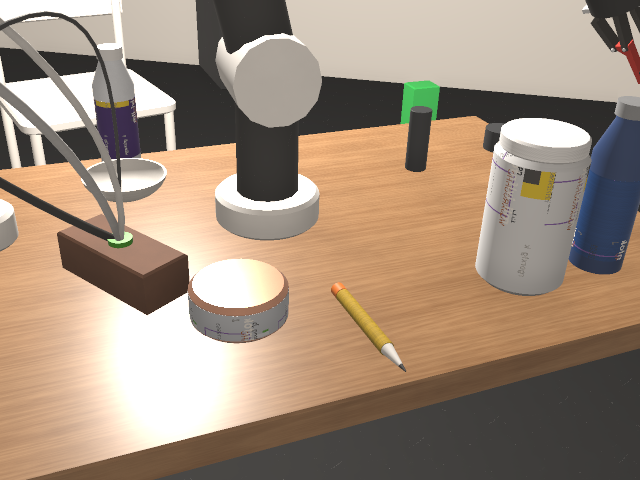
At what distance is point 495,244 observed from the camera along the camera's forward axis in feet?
2.11

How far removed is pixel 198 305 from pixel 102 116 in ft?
1.22

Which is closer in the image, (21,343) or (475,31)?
(21,343)

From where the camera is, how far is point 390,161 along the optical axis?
92.6 centimetres

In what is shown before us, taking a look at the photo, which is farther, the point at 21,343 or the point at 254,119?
the point at 254,119

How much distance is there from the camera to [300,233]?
74.0cm

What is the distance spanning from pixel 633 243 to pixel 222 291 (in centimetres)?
44.8

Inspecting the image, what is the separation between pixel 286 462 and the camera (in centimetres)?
147.8

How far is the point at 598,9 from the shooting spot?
778 mm

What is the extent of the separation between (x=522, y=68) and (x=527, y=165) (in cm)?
334.7

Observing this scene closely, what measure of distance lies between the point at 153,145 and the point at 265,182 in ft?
7.79

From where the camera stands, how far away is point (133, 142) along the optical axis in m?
0.87

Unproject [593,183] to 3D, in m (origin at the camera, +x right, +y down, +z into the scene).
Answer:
(0.257, -0.053, 0.663)

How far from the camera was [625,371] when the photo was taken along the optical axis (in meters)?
1.77

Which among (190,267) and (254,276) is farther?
(190,267)

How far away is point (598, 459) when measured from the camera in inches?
59.53

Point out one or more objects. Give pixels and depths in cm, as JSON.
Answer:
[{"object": "jar", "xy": [532, 205], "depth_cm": 60.5}, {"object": "bottle", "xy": [610, 194], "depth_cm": 65.4}]

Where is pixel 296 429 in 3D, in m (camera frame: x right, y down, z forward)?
(-0.017, 0.139, 0.520)
